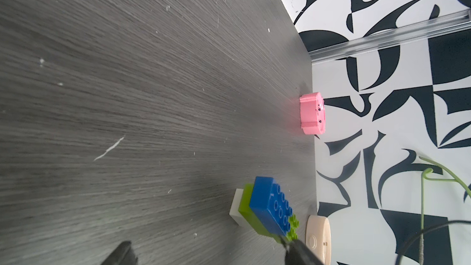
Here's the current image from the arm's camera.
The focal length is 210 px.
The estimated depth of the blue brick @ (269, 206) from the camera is 19.7 cm.
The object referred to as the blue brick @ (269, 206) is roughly 6.9 cm long.
